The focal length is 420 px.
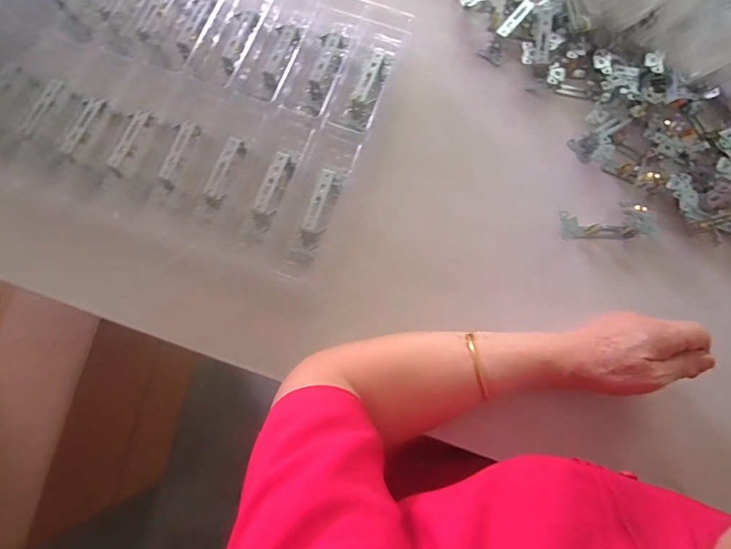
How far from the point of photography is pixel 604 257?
463 millimetres

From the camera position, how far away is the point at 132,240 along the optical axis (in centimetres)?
42.6

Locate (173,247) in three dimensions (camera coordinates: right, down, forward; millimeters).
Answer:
(-199, -29, 428)

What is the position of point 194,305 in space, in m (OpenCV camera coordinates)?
(-0.175, 0.031, 0.425)

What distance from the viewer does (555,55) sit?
50.2cm

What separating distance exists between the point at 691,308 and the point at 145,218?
0.62 m

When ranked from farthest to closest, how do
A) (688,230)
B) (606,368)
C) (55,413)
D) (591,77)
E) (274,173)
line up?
(55,413) → (591,77) → (688,230) → (274,173) → (606,368)

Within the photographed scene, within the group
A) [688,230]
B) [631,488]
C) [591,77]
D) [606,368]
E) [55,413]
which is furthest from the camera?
[55,413]

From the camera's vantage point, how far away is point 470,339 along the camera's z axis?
38.4 cm

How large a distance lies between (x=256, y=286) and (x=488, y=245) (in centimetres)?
26.4

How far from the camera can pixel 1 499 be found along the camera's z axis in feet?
2.06

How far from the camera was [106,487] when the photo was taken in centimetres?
82.1

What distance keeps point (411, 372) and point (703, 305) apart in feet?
1.24

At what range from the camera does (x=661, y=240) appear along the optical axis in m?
0.47

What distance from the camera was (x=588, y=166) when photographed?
0.49 metres

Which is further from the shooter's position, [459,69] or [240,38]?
[459,69]

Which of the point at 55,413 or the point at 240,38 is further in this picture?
the point at 55,413

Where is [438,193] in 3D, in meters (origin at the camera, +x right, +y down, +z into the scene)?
(0.085, -0.096, 0.489)

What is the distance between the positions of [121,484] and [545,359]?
0.90 metres

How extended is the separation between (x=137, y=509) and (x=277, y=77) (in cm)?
101.3

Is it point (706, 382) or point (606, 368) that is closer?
point (606, 368)

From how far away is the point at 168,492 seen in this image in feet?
3.41

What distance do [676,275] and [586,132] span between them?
0.19 meters
